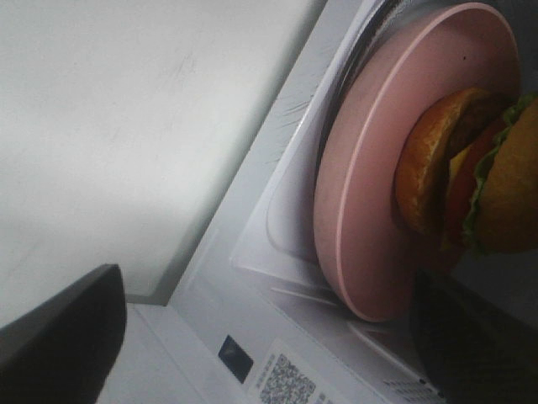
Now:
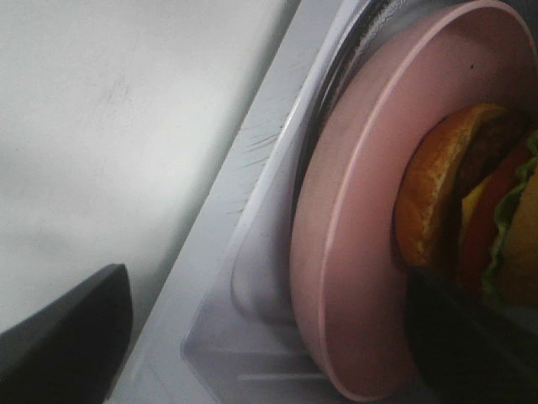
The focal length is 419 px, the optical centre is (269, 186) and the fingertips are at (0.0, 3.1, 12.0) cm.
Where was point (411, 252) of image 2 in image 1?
[408, 205]
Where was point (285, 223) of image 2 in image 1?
[308, 176]
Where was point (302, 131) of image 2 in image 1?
[327, 101]
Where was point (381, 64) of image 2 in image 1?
[391, 49]
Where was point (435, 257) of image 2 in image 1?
[426, 211]
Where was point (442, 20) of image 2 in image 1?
[440, 17]
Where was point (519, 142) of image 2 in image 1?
[497, 118]
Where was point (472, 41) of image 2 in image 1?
[464, 37]
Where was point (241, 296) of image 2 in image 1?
[273, 231]
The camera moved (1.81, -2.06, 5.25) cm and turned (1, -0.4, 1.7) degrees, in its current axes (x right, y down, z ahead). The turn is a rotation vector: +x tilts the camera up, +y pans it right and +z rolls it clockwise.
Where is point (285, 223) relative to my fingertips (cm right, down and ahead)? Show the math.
Match in image 1: (308, 176)
Lens distortion: small
Without the rotation = (308, 176) rotated by (-1, 0.4, -1.7) degrees = (311, 182)
Shift in y = 182 - 223 = -41 px
Pixels from centre = 182 - 186 = -4 px
Depth = (focal length * move down - pixels from centre * move ahead) / shift = (419 * (-2.06) - (-4) * 5.25) / (-41) = (-863.14 - (-21)) / (-41) = -842.14 / (-41) = 20.5 cm
Right of the camera = (x - centre x) * depth / focal length = (285 - 269) * 20.5 / 419 = 0.8 cm
Down from the camera = (y - centre y) * depth / focal length = (223 - 186) * 20.5 / 419 = 1.8 cm
Offset = (right, down, depth) - fingertips = (0.8, 1.8, 20.5) - (0.0, 3.1, 12.0) = (0.8, -1.3, 8.5) cm
Between the fingers? no
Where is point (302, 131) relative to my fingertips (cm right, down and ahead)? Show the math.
Match in image 1: (327, 101)
Lens distortion: small
Without the rotation = (327, 101) rotated by (-1, 0.4, -1.7) degrees = (327, 107)
Shift in x = 327 - 302 = 25 px
Pixels from centre = 327 - 269 = 58 px
Depth = (focal length * move right - pixels from centre * move ahead) / shift = (419 * 1.81 - 58 * 5.25) / 25 = (758.39 - 304.5) / 25 = 453.89 / 25 = 18.2 cm
Right of the camera = (x - centre x) * depth / focal length = (302 - 269) * 18.2 / 419 = 1.4 cm
Down from the camera = (y - centre y) * depth / focal length = (131 - 186) * 18.2 / 419 = -2.4 cm
Offset = (right, down, depth) - fingertips = (1.4, -2.4, 18.2) - (0.0, 3.1, 12.0) = (1.4, -5.5, 6.2) cm
Between the fingers? no
